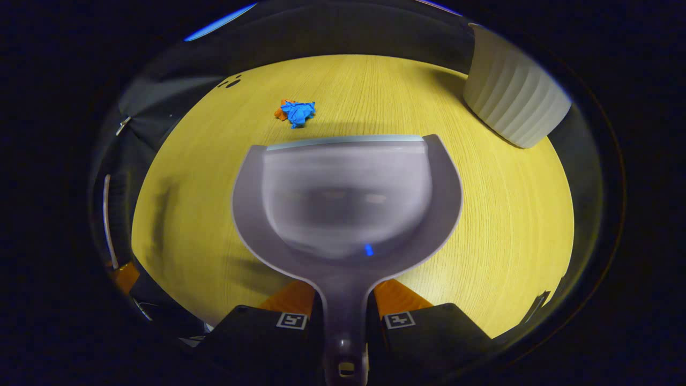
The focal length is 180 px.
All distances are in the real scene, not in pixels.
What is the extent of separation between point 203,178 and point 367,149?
22.5 cm

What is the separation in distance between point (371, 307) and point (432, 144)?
0.169m

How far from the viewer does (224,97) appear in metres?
0.274

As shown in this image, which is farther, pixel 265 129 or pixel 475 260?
pixel 265 129

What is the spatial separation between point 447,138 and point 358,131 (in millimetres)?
116

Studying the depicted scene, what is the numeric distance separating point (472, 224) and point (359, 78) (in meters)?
0.310

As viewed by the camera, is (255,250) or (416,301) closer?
(416,301)

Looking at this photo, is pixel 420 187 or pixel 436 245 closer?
pixel 436 245

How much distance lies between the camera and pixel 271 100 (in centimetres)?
23.0

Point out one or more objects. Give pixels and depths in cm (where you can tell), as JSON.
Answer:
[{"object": "smaller orange paper scrap", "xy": [279, 112], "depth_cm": 19.2}, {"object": "white ribbed garbage bin", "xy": [514, 102]}, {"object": "pale lilac plastic dustpan", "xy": [345, 198], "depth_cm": 15.5}]

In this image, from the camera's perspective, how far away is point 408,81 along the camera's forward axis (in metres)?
0.231

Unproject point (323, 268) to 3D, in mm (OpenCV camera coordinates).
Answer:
(-17, 64, 126)

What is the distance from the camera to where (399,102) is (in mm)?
205

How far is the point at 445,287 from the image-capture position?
11.9cm

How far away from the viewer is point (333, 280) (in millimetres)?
112

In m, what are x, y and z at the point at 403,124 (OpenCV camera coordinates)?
(0.074, -0.103, 0.188)

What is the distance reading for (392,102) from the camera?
0.206m

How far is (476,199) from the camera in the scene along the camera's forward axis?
0.147 meters
